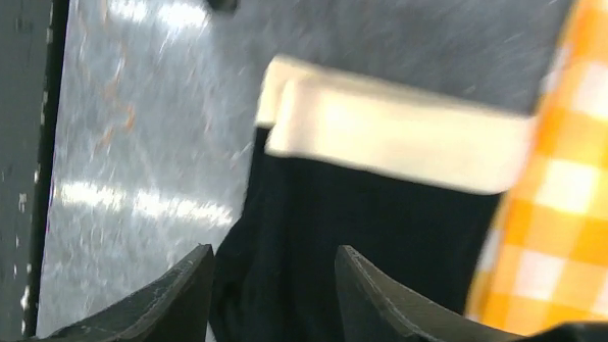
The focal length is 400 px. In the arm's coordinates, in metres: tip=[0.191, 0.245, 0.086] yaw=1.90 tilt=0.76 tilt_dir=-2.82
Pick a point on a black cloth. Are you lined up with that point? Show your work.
Black cloth: pixel (275, 316)
Going straight down, the gripper lands at: (274, 234)
Gap right in the picture ≈ 0.001 m
Gap up in the picture ≈ -0.045 m
Picture right, in the arm's axes = (cos(yaw), sin(yaw)) = (cos(1.90), sin(1.90)) = (-0.323, 0.946)
Picture up, in the arm's axes = (-sin(yaw), cos(yaw)) = (-0.946, -0.323)
Move = gap right × picture right + gap up × picture up = 0.001 × (-0.323, 0.946) + (-0.045) × (-0.946, -0.323) = (0.042, 0.015) m
New position = tip + move = (0.191, 0.245) + (0.042, 0.015) = (0.233, 0.260) m
Length of the move = √(0.042² + 0.015²) = 0.045 m
Lined up (within 0.02 m)? 0.045 ≥ 0.02, so no
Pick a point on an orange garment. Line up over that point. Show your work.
Orange garment: pixel (541, 278)
Going straight down, the gripper lands at: (274, 234)
Gap right in the picture ≈ 0.145 m
Gap up in the picture ≈ -0.027 m
Picture right, in the arm's axes = (cos(yaw), sin(yaw)) = (cos(1.90), sin(1.90)) = (-0.323, 0.946)
Picture up, in the arm's axes = (-sin(yaw), cos(yaw)) = (-0.946, -0.323)
Move = gap right × picture right + gap up × picture up = 0.145 × (-0.323, 0.946) + (-0.027) × (-0.946, -0.323) = (-0.021, 0.146) m
New position = tip + move = (0.191, 0.245) + (-0.021, 0.146) = (0.170, 0.391) m
Length of the move = √((-0.021)² + 0.146²) = 0.148 m
Lined up before moving (within 0.02 m)? 0.148 ≥ 0.02, so no
